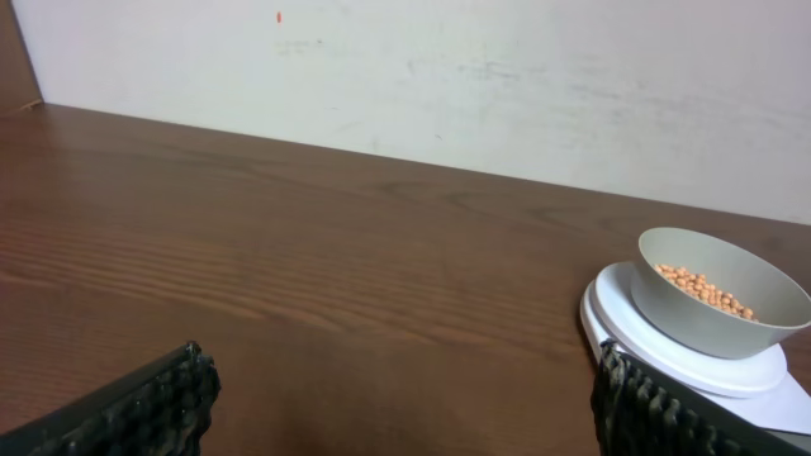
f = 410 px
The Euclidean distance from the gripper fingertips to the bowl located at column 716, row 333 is 0.28m.
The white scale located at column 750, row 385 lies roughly 0.31m from the fingertips.
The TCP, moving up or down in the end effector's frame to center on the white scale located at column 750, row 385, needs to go 0.15m down.
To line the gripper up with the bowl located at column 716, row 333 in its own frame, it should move 0.21m right and 0.11m down.
